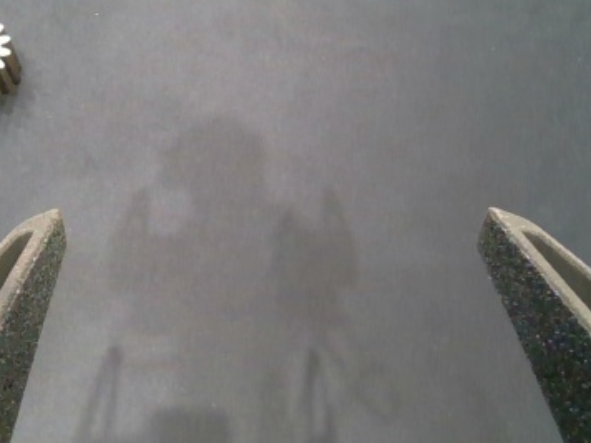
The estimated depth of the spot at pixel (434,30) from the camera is 362mm.
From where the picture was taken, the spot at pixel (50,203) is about 273mm away.
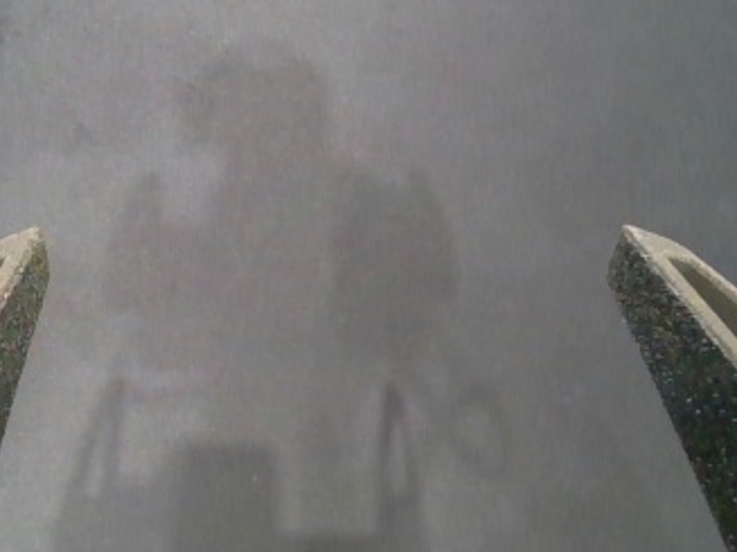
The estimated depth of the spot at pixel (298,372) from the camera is 271mm.
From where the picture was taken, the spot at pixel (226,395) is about 263mm away.
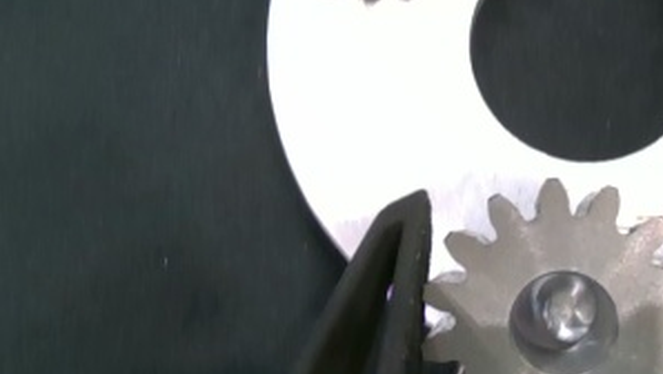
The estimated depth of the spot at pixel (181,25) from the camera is 176mm.
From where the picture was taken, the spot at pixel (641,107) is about 150mm away.
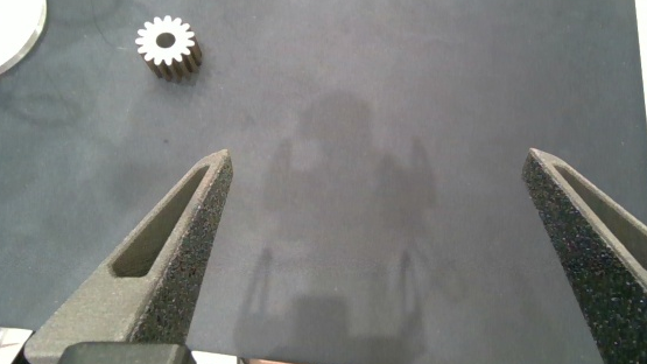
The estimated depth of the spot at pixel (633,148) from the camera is 313mm.
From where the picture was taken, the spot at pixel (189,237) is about 93mm away.
